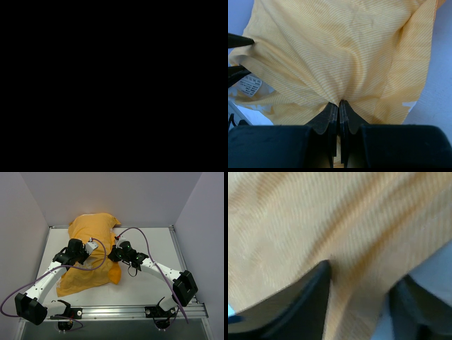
Find the depth of the yellow cloth near (363, 276). Answer in metres. No need to be exact. Format: JSON -> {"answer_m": 0.14}
Determine whether the surface at (243, 195) is positioned farther from the camera than the surface at (451, 276). Format: JSON -> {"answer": true}
When you look at this picture and think about how far things are from the camera, which would you say is nearer, the surface at (415, 306) or the surface at (248, 210)? Format: JSON -> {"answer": "surface at (415, 306)"}
